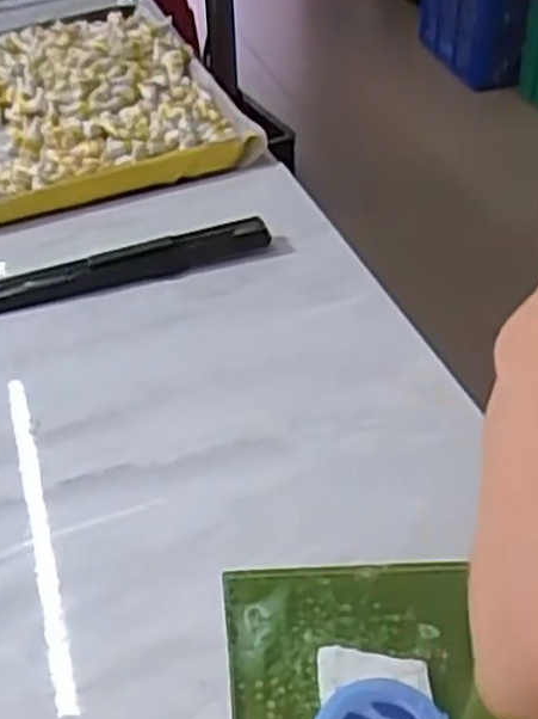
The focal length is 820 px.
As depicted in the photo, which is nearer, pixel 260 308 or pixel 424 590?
pixel 424 590

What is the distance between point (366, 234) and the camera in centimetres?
210.1

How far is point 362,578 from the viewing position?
0.209 meters

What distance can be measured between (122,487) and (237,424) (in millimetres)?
44

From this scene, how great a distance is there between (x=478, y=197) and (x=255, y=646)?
1.985 m

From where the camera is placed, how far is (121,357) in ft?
0.971

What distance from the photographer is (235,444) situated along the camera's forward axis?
10.13 inches

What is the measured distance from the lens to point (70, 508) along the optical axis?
0.239 metres

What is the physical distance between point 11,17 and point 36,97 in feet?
0.689

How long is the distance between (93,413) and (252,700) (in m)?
0.123

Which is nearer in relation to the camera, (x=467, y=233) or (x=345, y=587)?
(x=345, y=587)

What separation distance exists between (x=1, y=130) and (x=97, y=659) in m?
0.340

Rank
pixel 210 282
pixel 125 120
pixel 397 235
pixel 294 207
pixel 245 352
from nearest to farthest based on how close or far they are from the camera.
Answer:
pixel 245 352, pixel 210 282, pixel 294 207, pixel 125 120, pixel 397 235

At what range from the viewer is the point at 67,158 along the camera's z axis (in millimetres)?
404

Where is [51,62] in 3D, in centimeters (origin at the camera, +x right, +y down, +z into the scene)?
(-12.3, -16.2, 48.6)

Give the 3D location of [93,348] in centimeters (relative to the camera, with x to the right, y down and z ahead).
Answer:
(-6.4, -0.4, 30.2)

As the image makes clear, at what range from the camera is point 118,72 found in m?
0.465

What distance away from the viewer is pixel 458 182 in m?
2.040

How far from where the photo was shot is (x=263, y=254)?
0.343 meters

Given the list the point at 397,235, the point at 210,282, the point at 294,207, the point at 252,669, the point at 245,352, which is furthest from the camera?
the point at 397,235

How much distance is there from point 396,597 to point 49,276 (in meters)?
0.195

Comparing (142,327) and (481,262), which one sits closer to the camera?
(142,327)

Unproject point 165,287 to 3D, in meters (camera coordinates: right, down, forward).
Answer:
(-0.041, -0.027, 0.331)
